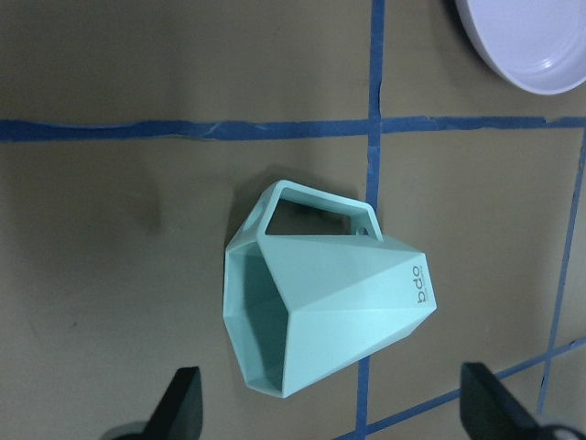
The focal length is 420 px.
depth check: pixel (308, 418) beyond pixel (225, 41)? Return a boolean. true
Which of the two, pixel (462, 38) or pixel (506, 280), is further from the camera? Pixel (506, 280) is the more distant one.
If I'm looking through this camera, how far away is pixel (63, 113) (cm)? Somewhere near 19.5cm.
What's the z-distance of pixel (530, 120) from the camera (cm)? I'd estimate 34.6cm.
